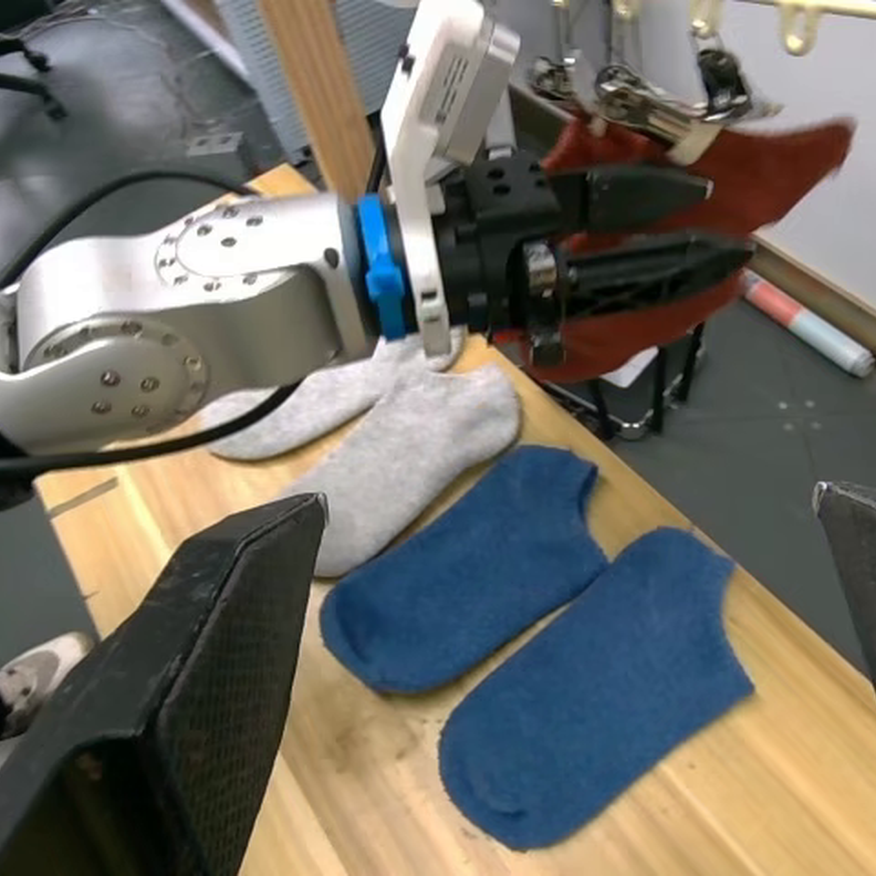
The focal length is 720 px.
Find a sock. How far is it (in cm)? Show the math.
Position in the image: (634, 667)
Endpoints: (471, 821), (726, 585)
Size in pixels = √((726 − 471)² + (821 − 585)²) = 347 px
Actual size ≈ 16.2 cm
Depth = focal length × actual size / size in pixels = 720 × 16.2 / 347 = 33.6 cm
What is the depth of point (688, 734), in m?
0.32
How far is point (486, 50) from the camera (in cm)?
20.2
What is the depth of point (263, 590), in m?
0.08
